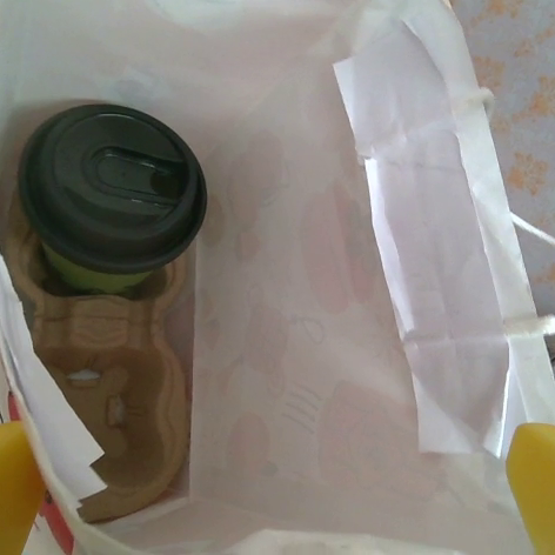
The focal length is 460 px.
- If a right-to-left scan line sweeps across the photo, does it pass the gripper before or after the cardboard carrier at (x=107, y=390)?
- Before
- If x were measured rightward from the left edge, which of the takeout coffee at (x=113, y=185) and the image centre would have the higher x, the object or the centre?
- The centre
